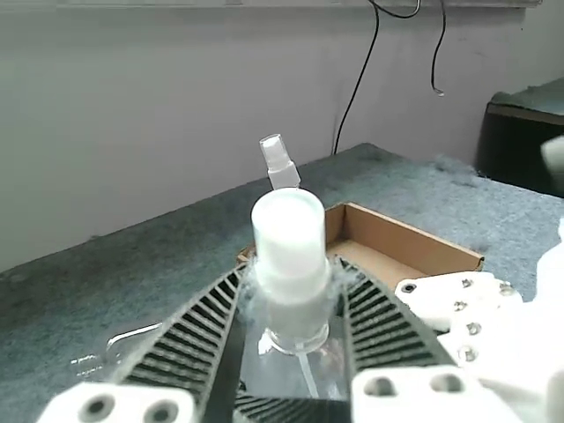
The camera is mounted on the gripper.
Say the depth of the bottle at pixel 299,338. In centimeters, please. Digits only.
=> 11.8
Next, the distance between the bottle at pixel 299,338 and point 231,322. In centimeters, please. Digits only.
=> 2.4
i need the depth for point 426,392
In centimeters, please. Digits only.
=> 7.4
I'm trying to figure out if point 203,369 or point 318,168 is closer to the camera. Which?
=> point 203,369
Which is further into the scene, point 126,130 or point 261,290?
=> point 126,130
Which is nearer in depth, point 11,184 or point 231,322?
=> point 231,322
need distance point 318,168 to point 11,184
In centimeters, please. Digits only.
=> 44.1
